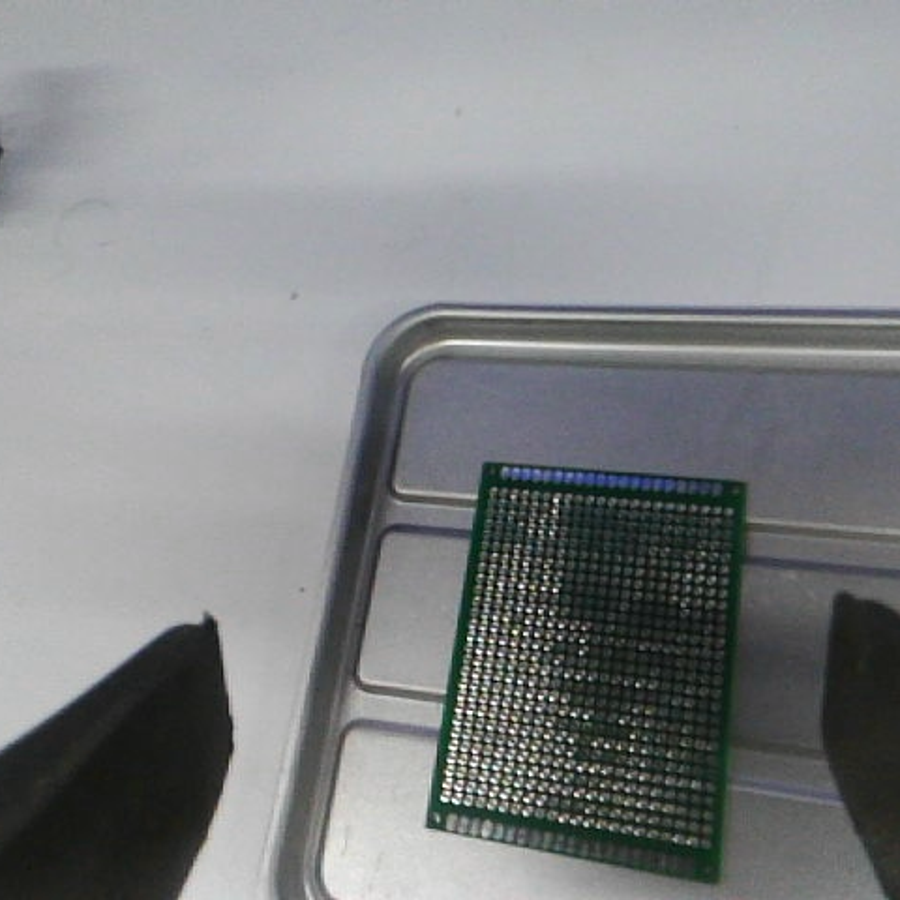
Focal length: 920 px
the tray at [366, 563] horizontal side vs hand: Left
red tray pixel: No red tray in view
